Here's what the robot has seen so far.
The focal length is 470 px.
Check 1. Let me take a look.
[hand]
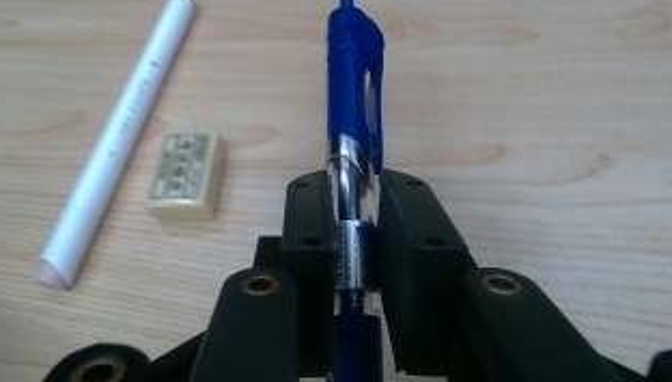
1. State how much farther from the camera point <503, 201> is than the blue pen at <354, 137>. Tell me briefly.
42 mm, approximately.
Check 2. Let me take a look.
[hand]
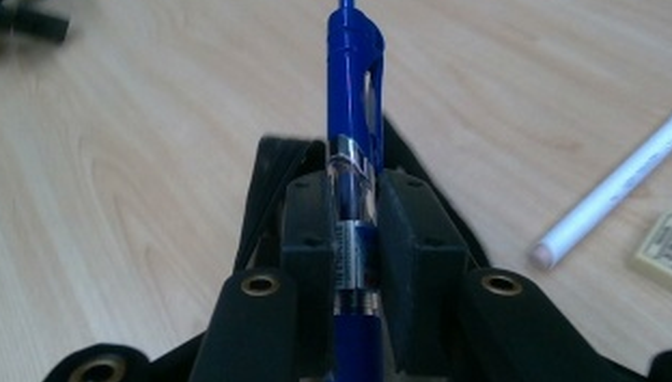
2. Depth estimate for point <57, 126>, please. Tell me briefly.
333 mm or so.
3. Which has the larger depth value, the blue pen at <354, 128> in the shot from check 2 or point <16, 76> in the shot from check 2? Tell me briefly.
Point <16, 76> in the shot from check 2.
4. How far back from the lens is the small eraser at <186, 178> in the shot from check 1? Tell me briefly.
Around 162 mm.
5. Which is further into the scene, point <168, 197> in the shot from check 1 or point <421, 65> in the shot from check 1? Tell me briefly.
Looks like point <421, 65> in the shot from check 1.
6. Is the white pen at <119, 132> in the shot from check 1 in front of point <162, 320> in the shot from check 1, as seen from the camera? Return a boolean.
False
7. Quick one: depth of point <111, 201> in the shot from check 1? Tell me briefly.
About 176 mm.
